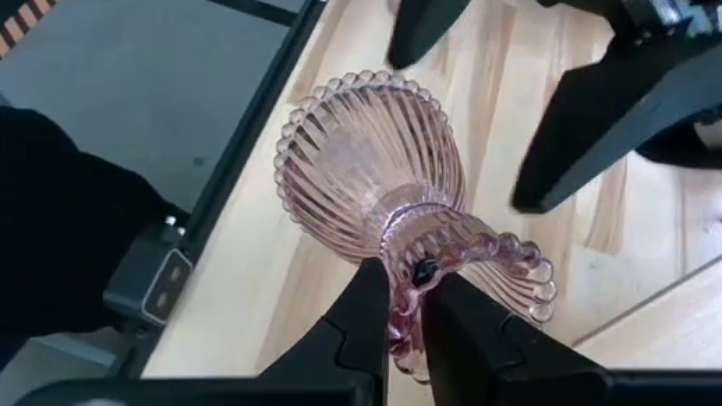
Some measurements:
<question>Is point [162, 187] nearer the camera than point [325, 52], or is it the reverse? Answer in a sentence.</question>
<answer>Out of point [162, 187] and point [325, 52], closest to the camera is point [325, 52].</answer>
<question>Point [304, 137] and point [653, 173]: distance, in centimetres? Answer in a sentence.</question>
<answer>Between point [304, 137] and point [653, 173], the distance is 40 centimetres.</answer>
<question>Can you tell how far point [360, 338] is from the camera, in centimetres? Answer in a sentence.</question>
<answer>The z-distance from the camera to point [360, 338] is 7 centimetres.</answer>
<question>Could you estimate how far point [664, 267] is from the camera, in centimetres? Answer in a sentence.</question>
<answer>Looking through the camera, point [664, 267] is about 38 centimetres away.</answer>
<question>Which has the larger depth value, point [510, 211] or point [304, 137]? Answer in a sentence.</question>
<answer>Ranking point [510, 211] and point [304, 137] by depth, the farther comes out as point [510, 211].</answer>
<question>What's the range from the camera to point [653, 173], in centimetres? Answer in a sentence.</question>
<answer>The depth of point [653, 173] is 42 centimetres.</answer>
<question>what's the real distance point [664, 267] to point [325, 52]
I need it in centimetres. Answer in a sentence.</question>
<answer>Measured in 3D, the distance from point [664, 267] to point [325, 52] is 36 centimetres.</answer>
